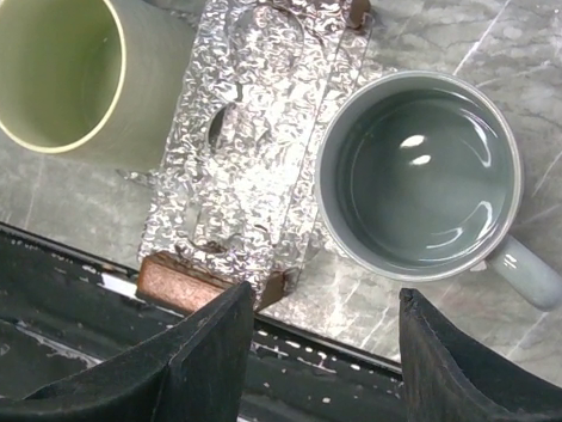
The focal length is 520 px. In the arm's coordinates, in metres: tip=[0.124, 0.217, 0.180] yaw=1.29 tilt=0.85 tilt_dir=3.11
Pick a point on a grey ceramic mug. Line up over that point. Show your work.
Grey ceramic mug: at (419, 165)
Where the gripper would land: (385, 262)
Error right in the picture ~ 0.006 m
Error up in the picture ~ 0.049 m
Picture right, in the arm's axes = (cos(yaw), sin(yaw)) = (cos(1.29), sin(1.29)) = (0.277, 0.961)
Picture up, in the arm's axes = (-sin(yaw), cos(yaw)) = (-0.961, 0.277)
Move = error right * picture right + error up * picture up = 0.006 * (0.277, 0.961) + 0.049 * (-0.961, 0.277) = (-0.045, 0.019) m
Target = tip + move = (0.124, 0.217) + (-0.045, 0.019) = (0.079, 0.236) m
Distance to move = sqrt((-0.045)**2 + 0.019**2) = 0.049 m
Lined up already (within 0.02 m)? 0.049 >= 0.02, so no
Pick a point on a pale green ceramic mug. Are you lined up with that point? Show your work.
Pale green ceramic mug: at (85, 49)
Where the gripper would land: (385, 262)
Error right in the picture ~ -0.203 m
Error up in the picture ~ 0.124 m
Picture right, in the arm's axes = (cos(yaw), sin(yaw)) = (cos(1.29), sin(1.29)) = (0.277, 0.961)
Picture up, in the arm's axes = (-sin(yaw), cos(yaw)) = (-0.961, 0.277)
Move = error right * picture right + error up * picture up = -0.203 * (0.277, 0.961) + 0.124 * (-0.961, 0.277) = (-0.175, -0.161) m
Target = tip + move = (0.124, 0.217) + (-0.175, -0.161) = (-0.051, 0.056) m
Distance to move = sqrt((-0.175)**2 + (-0.161)**2) = 0.238 m
Lined up (within 0.02 m)? 0.238 >= 0.02, so no
